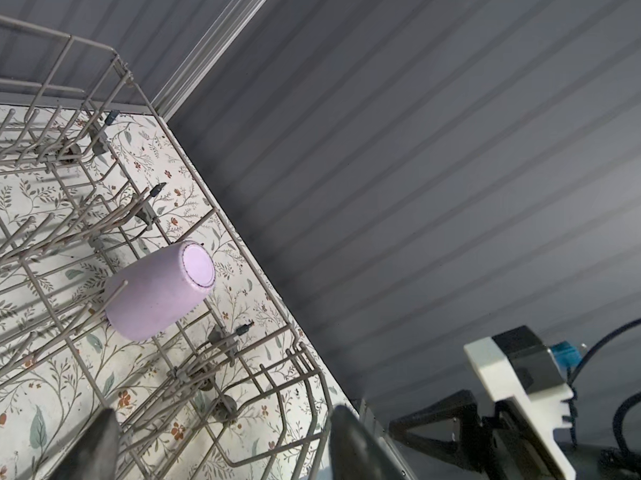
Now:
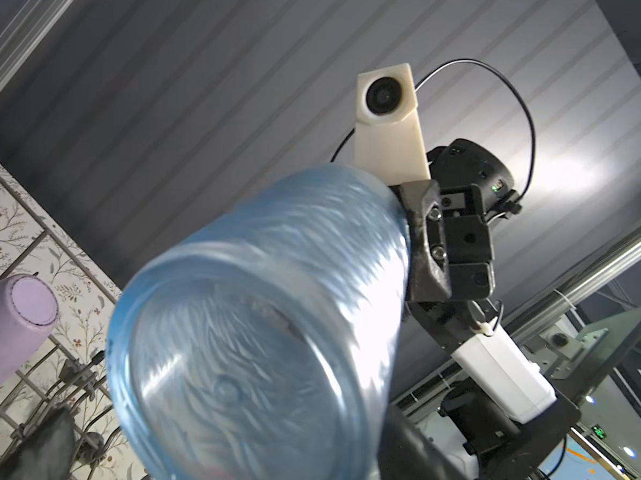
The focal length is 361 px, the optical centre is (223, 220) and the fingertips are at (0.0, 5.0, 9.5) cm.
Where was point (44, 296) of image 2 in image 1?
[207, 262]
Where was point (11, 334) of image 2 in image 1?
[178, 287]
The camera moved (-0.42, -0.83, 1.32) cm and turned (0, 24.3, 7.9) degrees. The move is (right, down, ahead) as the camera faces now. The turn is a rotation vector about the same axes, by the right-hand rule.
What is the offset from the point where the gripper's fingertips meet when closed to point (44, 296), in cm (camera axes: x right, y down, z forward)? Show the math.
Same point in image 1: (207, 262)
Lens distortion: small, but non-square pixels can throw off triangulation
Depth ≈ 31.1 cm
Right of the camera ≈ -15.5 cm
Down from the camera ≈ 6.1 cm
From the fingertips = (right, down, depth) - fingertips = (-15.5, 6.1, 31.1) - (0.0, 5.0, 9.5) = (-15.5, 1.1, 21.6) cm
Between the fingers? no
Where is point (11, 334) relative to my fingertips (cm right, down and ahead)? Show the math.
Same point in image 1: (178, 287)
Lens distortion: small, but non-square pixels can throw off triangulation
Depth ≈ 27.9 cm
Right of the camera ≈ -16.4 cm
Down from the camera ≈ 8.3 cm
From the fingertips = (right, down, depth) - fingertips = (-16.4, 8.3, 27.9) - (0.0, 5.0, 9.5) = (-16.4, 3.3, 18.4) cm
Between the fingers? no
